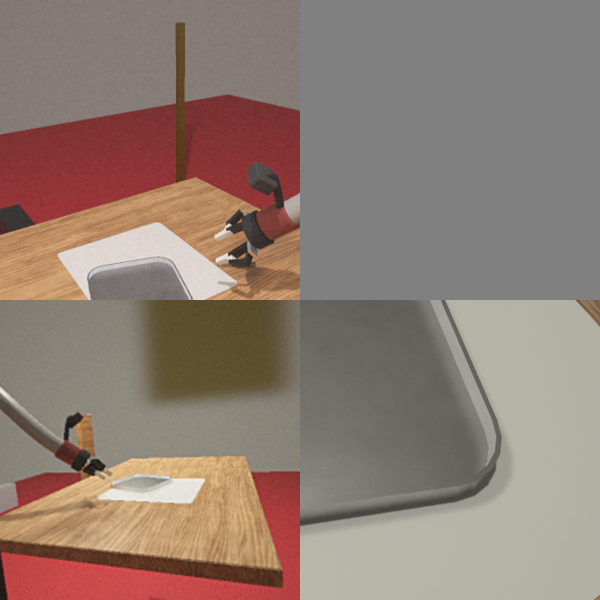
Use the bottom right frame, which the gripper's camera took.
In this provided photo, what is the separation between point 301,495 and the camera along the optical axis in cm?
23.8

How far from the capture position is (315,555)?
0.229 m

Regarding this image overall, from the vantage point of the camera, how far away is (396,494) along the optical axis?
9.56 inches

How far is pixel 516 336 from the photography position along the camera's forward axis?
1.152 feet

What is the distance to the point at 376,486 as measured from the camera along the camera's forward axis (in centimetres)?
25.4

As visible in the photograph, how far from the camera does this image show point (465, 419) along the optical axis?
294mm

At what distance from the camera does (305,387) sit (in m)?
0.271

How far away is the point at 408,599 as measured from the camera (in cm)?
23.2
